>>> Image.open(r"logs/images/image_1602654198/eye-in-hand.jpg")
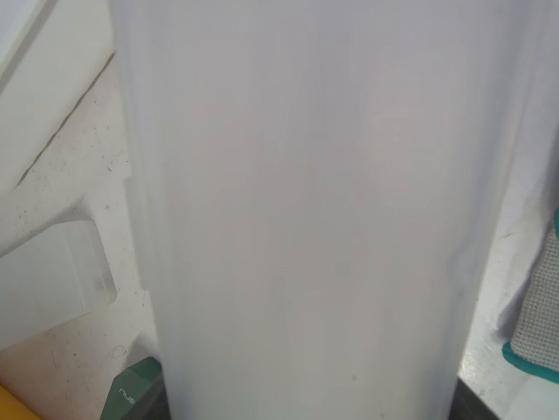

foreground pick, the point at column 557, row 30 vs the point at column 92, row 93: point at column 557, row 30
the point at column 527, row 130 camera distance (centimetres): 14
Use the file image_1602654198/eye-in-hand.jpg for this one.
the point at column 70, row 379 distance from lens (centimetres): 28
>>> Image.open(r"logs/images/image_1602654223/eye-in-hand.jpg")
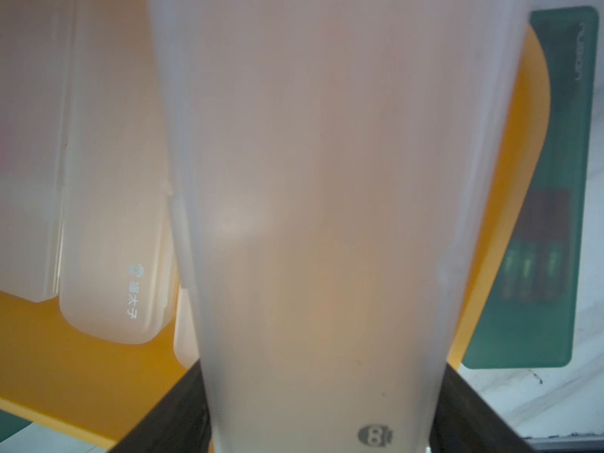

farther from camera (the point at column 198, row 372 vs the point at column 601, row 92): point at column 601, row 92
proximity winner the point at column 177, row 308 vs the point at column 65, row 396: point at column 65, row 396
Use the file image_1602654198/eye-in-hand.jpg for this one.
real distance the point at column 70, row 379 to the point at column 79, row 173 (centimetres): 17
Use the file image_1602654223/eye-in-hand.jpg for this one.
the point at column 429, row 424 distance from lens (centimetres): 8
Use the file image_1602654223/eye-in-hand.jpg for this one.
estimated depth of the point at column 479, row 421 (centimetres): 6
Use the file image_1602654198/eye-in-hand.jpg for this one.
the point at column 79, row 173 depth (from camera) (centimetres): 27
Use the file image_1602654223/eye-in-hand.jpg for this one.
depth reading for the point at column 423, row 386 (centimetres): 8
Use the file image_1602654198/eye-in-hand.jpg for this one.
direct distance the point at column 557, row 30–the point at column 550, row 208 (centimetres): 8
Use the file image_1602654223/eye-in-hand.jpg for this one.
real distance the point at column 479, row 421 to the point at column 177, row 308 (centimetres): 19
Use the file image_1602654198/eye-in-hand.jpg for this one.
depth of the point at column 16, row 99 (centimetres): 21
